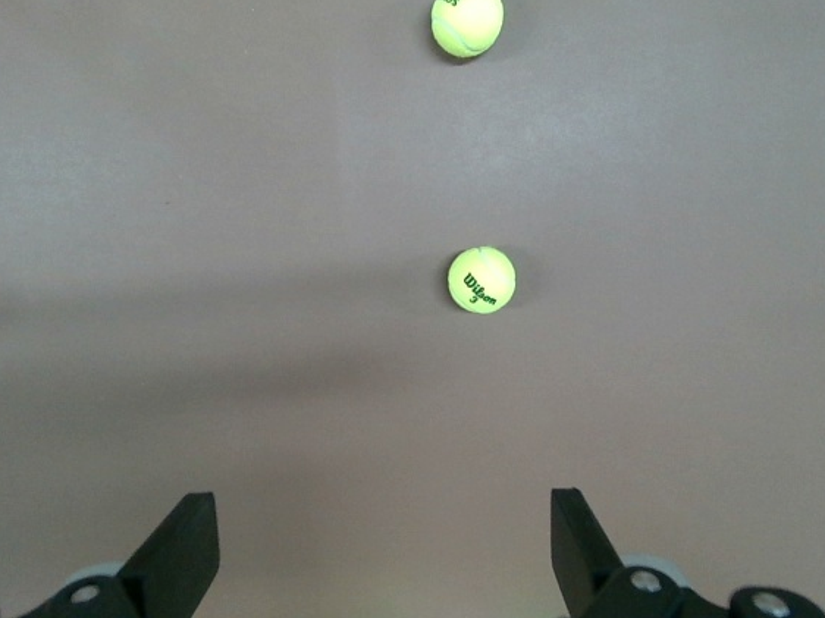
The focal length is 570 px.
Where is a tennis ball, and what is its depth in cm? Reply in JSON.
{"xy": [469, 8], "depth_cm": 50.7}
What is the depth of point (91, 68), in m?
0.579
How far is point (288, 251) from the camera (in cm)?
61.3
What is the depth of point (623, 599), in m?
0.100
